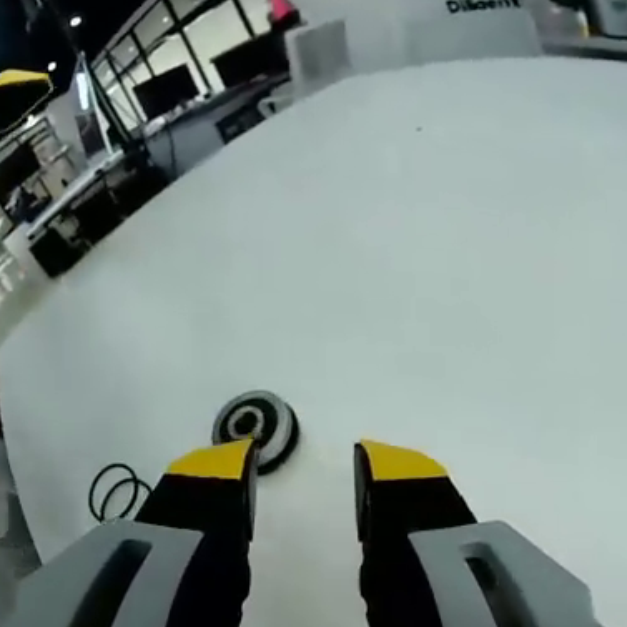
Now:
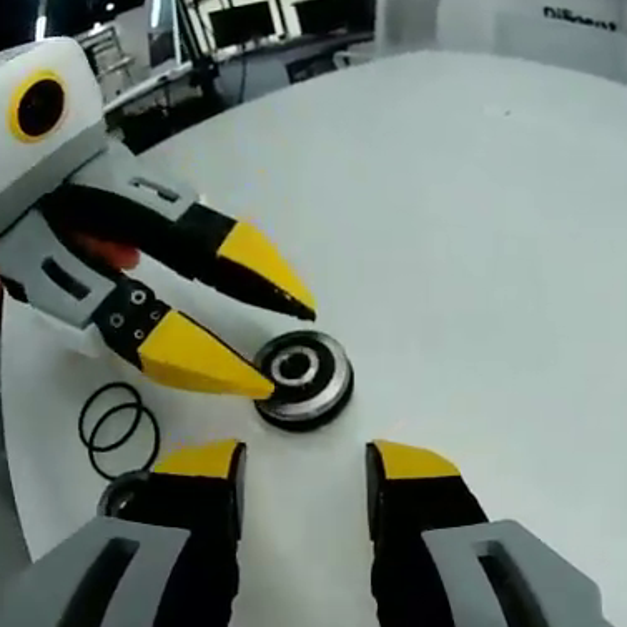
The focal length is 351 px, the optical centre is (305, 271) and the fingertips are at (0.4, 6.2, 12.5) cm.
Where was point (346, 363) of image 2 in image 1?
[289, 411]
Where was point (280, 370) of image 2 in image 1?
[235, 427]
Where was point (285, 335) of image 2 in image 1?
[235, 399]
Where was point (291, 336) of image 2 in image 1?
[240, 399]
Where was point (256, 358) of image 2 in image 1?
[216, 423]
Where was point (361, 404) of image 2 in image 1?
[309, 442]
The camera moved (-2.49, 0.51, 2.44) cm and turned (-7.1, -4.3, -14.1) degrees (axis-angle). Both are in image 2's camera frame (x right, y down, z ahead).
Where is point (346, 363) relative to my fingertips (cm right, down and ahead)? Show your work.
Match in image 1: (289, 411)
Lens distortion: small
With the camera's turn undone = (289, 411) rotated by (7.1, 4.3, 14.1) degrees = (288, 358)
Disparity in x = 288 - 346 = -58 px
Pixels from centre = 288 - 305 = -17 px
Depth = (focal length * move right - pixels from centre * move ahead) / disparity = (351 * (-2.49) - (-17) * 2.44) / (-58) = (-873.99 - (-41.48)) / (-58) = -832.51 / (-58) = 14.4 cm
Right of the camera = (x - centre x) * depth / focal length = (346 - 305) * 14.4 / 351 = 1.7 cm
Down from the camera = (y - centre y) * depth / focal length = (363 - 271) * 14.4 / 351 = 3.8 cm
From the fingertips = (right, down, depth) - fingertips = (1.7, 3.8, 14.4) - (0.4, 6.2, 12.5) = (1.3, -2.4, 1.9) cm
Between the fingers? no
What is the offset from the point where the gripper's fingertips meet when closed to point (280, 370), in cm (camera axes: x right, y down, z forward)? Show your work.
Match in image 1: (235, 427)
Lens distortion: too large to triangulate
Depth: about 13.5 cm
Right of the camera = (x - centre x) * depth / focal length = (280 - 305) * 13.5 / 351 = -1.0 cm
Down from the camera = (y - centre y) * depth / focal length = (370 - 271) * 13.5 / 351 = 3.8 cm
From the fingertips = (right, down, depth) - fingertips = (-1.0, 3.8, 13.5) - (0.4, 6.2, 12.5) = (-1.4, -2.4, 1.0) cm
Between the fingers? no
